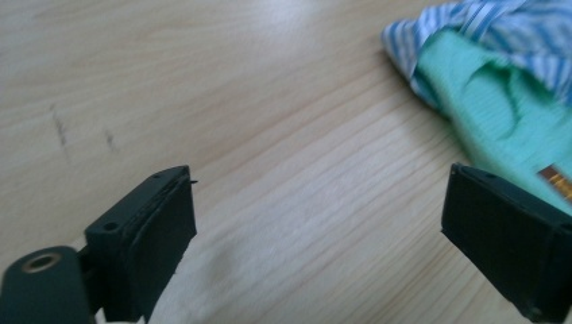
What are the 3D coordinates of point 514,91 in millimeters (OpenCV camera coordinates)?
(130, -41, 165)

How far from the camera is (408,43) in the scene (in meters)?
0.165

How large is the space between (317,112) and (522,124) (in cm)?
11.2

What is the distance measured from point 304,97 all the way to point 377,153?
52 millimetres

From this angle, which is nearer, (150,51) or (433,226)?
(433,226)

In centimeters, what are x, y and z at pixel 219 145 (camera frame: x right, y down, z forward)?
(-3.5, -0.9, 15.3)

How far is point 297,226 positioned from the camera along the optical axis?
0.135 meters

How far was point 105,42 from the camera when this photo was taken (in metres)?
0.185

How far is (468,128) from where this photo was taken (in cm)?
15.3

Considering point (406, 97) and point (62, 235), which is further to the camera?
point (406, 97)

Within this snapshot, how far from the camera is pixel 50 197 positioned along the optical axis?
13.8 cm

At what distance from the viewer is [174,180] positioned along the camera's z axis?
8.3cm

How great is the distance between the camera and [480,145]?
5.92 inches

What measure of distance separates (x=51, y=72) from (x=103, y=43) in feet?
0.111

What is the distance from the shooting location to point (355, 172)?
148 millimetres

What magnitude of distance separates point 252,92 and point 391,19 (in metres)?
0.114

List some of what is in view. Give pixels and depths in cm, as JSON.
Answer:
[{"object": "garment", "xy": [498, 107], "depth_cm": 16.2}]

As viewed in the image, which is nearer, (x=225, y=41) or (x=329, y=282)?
(x=329, y=282)
